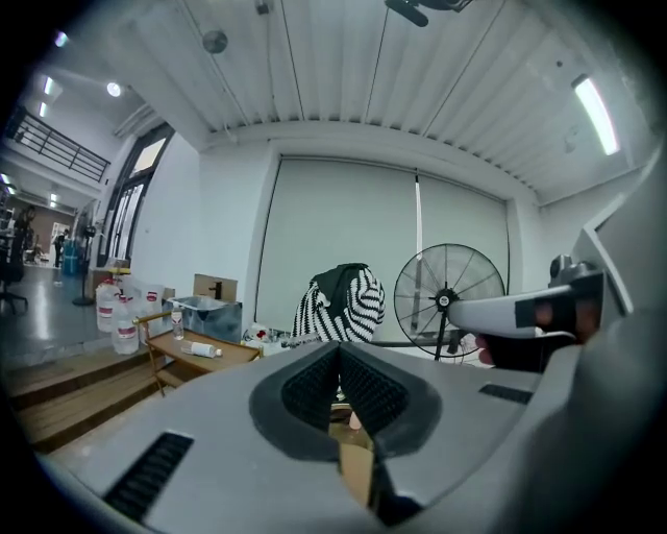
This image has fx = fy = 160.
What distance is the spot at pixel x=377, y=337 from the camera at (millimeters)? Roughly 1540 millimeters
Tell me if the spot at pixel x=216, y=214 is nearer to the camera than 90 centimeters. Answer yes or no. No
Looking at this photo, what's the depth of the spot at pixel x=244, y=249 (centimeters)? Roughly 139.6 centimeters
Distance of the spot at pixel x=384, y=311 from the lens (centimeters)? Roughly 117.4 centimeters
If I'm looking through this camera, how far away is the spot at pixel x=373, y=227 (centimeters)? Roughly 163.7 centimeters
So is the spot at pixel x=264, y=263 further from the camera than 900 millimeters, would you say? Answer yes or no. Yes
